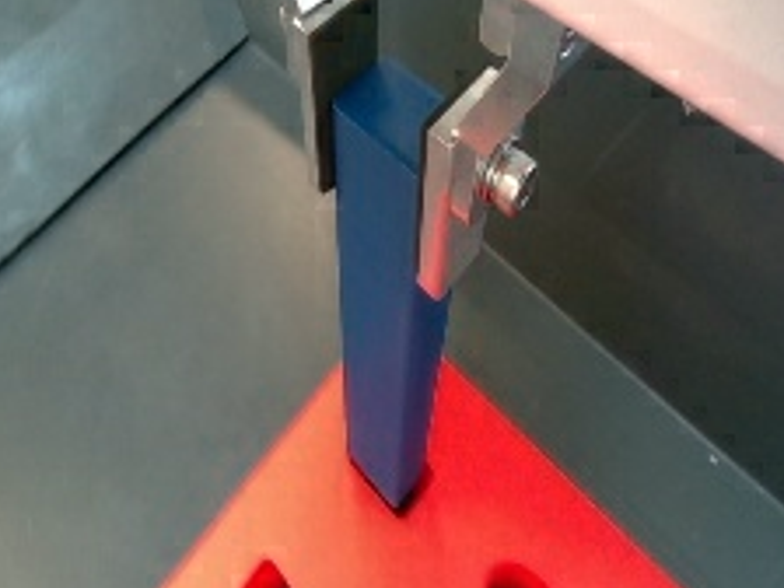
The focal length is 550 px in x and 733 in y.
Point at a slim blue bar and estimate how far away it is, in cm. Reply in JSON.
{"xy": [393, 334], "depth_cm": 16.8}
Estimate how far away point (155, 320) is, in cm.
35.5
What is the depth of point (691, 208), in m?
0.250
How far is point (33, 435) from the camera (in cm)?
33.1
